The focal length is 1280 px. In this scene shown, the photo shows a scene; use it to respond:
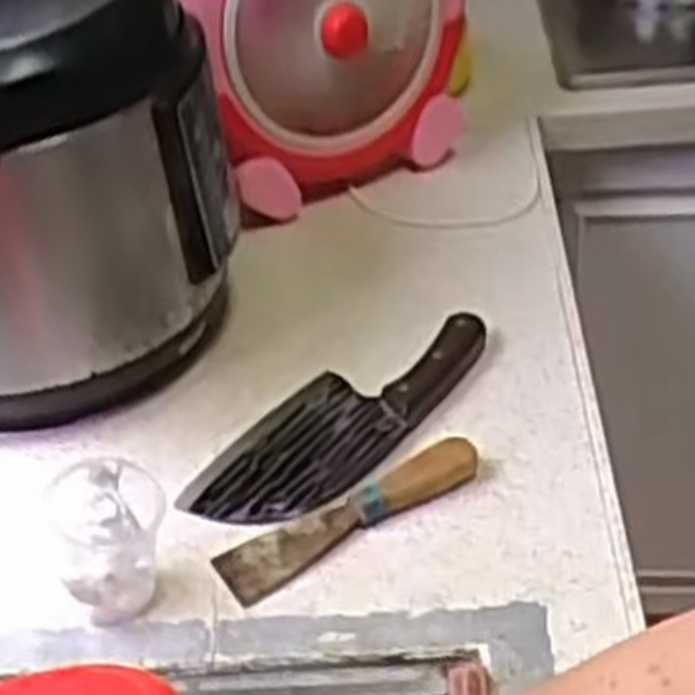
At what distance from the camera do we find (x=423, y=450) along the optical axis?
2.659ft

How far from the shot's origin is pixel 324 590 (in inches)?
29.49

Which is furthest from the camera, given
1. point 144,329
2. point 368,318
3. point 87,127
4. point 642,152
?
point 642,152

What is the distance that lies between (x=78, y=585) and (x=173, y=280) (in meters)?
0.249

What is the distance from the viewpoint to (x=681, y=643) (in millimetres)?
297

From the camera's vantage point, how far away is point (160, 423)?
0.877 metres

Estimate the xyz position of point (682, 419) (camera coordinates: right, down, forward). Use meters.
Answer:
(0.386, 0.082, 1.461)

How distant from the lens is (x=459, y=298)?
3.290ft

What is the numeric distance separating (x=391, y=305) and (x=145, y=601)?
1.158 ft

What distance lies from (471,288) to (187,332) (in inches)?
9.08

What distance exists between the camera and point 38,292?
0.837 meters

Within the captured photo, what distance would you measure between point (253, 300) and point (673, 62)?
0.613 metres

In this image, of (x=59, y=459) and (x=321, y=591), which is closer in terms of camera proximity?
(x=321, y=591)

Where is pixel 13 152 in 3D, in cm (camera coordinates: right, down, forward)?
(-19.9, -11.6, 78.3)

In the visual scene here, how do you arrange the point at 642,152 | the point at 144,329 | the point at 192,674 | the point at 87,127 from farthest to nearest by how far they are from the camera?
the point at 642,152
the point at 144,329
the point at 87,127
the point at 192,674

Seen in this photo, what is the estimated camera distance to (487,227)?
1107mm

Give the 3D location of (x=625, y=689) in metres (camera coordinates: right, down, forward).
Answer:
(0.067, 0.082, 0.299)

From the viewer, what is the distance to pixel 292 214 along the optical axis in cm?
115.6

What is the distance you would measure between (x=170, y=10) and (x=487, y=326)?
1.051 feet

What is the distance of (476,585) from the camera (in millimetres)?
741

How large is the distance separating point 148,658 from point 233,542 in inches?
4.07

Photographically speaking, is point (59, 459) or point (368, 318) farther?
point (368, 318)

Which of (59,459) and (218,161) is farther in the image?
(218,161)
